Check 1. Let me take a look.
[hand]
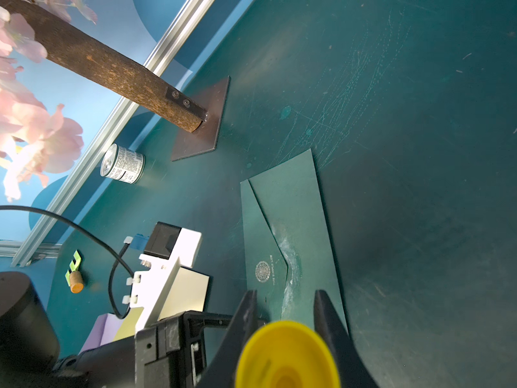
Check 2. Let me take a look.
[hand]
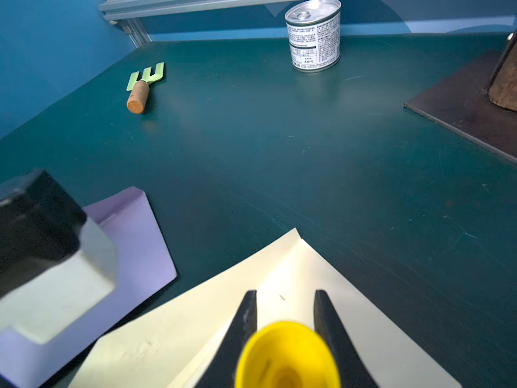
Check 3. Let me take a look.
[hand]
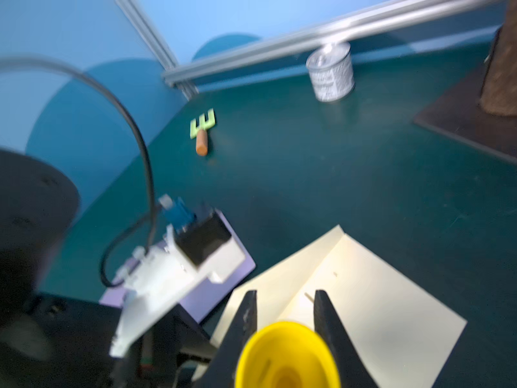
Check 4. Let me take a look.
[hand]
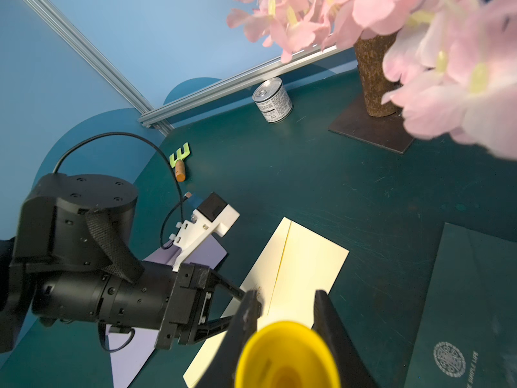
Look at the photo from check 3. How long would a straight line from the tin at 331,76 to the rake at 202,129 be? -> 339 millimeters
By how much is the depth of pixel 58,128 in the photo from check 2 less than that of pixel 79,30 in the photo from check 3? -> 99 millimeters
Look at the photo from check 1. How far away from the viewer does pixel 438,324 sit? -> 148 millimeters
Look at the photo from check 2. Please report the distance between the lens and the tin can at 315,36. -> 288 millimeters
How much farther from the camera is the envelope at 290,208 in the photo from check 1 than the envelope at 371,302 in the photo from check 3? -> 59 millimeters
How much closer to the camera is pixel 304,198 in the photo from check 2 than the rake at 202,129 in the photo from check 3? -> 367 millimeters
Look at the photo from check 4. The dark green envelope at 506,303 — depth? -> 167 millimeters
